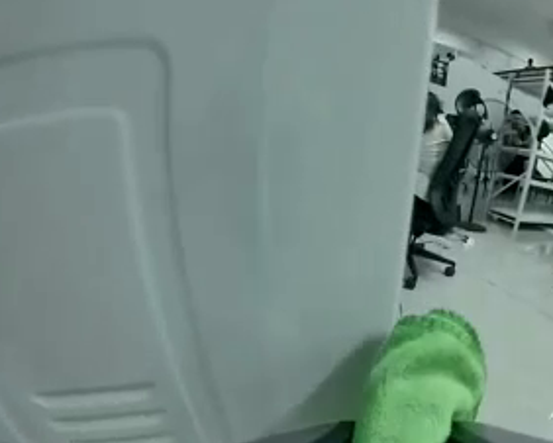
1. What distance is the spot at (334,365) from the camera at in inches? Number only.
4.0
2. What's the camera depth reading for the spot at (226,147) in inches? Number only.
3.1
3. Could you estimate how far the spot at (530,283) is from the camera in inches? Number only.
55.9
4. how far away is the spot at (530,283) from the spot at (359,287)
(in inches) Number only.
83.1
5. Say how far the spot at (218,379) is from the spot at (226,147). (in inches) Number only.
2.9
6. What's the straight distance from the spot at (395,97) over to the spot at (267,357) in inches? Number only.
3.6
